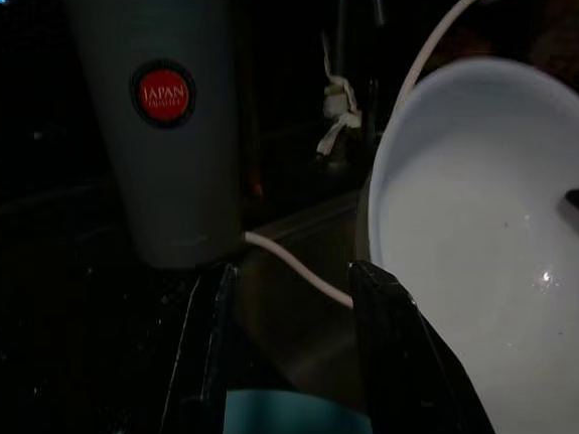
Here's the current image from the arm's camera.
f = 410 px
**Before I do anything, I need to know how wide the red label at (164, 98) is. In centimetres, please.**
3.5 centimetres

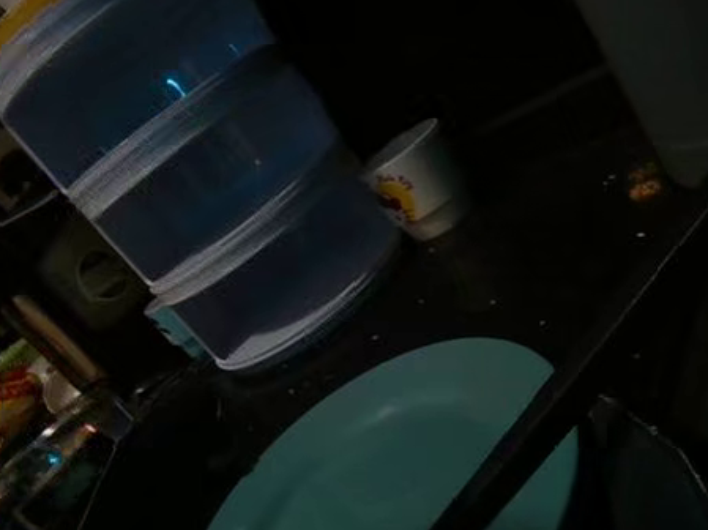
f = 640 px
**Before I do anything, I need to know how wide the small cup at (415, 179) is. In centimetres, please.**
7.1 centimetres

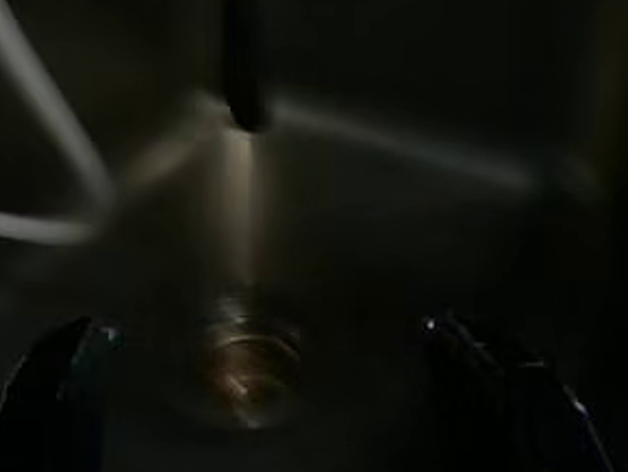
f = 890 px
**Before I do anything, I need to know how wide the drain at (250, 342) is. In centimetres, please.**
5.8 centimetres

